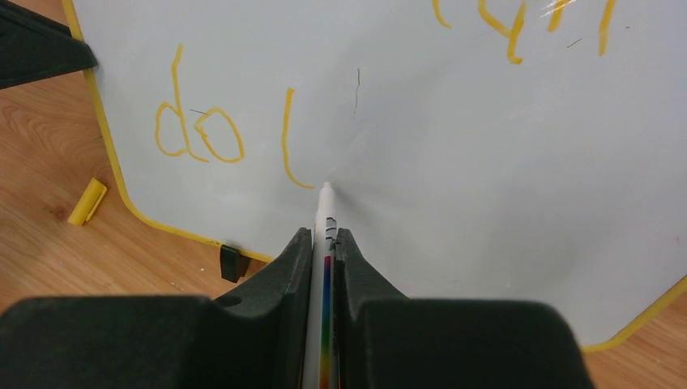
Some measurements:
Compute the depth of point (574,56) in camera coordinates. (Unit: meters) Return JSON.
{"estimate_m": 0.135}
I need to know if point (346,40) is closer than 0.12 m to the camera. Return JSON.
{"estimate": false}
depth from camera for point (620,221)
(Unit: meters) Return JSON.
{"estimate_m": 0.166}
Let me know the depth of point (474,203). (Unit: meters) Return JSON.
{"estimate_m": 0.182}
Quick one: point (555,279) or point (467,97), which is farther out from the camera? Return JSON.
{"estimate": "point (555,279)"}
